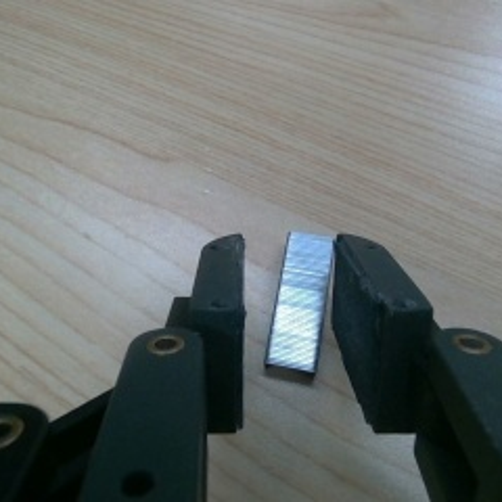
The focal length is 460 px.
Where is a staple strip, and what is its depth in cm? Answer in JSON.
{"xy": [304, 304], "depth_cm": 11.2}
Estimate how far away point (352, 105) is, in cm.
15.0
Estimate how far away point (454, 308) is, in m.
0.119
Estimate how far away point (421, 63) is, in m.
0.157
